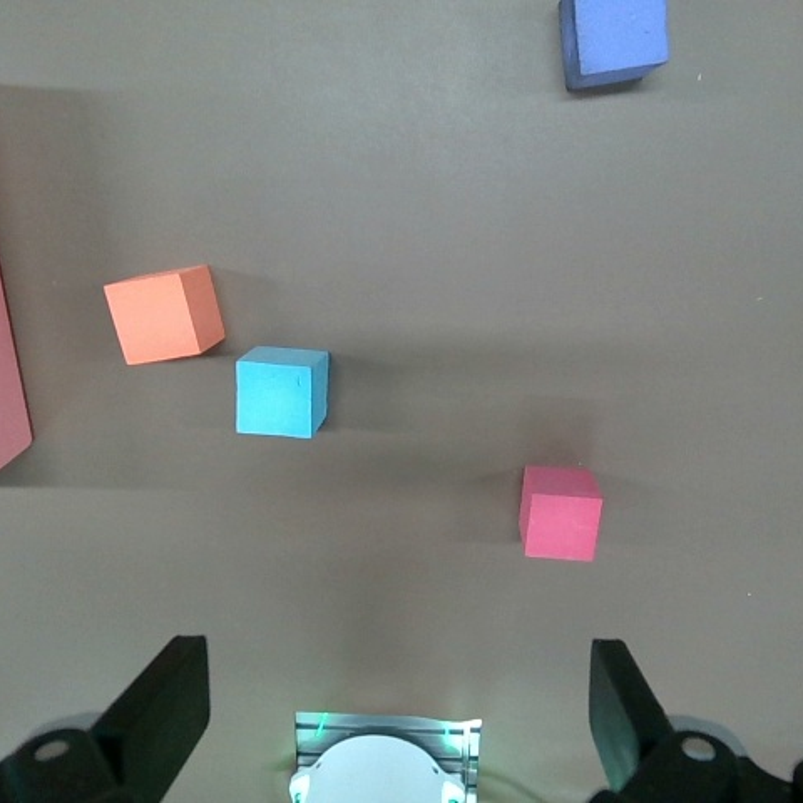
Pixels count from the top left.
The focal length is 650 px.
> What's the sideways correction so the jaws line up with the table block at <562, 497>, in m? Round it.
0.11 m right
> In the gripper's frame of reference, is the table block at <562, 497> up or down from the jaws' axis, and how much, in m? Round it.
0.04 m down
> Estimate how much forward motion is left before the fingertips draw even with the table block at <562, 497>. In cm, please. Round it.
about 36 cm
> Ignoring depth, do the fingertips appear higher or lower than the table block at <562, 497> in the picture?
lower
